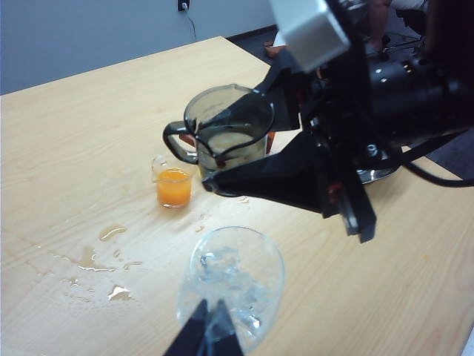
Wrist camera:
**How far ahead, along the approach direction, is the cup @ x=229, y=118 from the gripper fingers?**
16.9 centimeters along the approach axis.

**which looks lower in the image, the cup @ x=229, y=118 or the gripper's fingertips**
In the image, the gripper's fingertips appear lower than the cup @ x=229, y=118.

